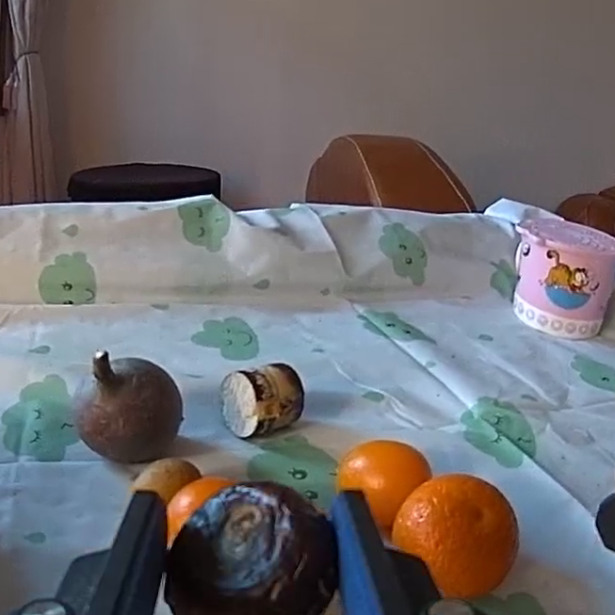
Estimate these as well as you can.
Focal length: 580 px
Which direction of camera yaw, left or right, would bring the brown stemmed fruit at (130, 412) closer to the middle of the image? Left
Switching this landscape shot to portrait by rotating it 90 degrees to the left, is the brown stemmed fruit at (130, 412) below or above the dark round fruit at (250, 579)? Below
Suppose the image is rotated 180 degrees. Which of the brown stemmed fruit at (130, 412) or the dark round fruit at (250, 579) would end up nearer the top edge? The dark round fruit
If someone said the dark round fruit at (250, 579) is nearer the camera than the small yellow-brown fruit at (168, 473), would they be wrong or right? Right
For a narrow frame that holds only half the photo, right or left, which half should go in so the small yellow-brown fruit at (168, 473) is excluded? Right
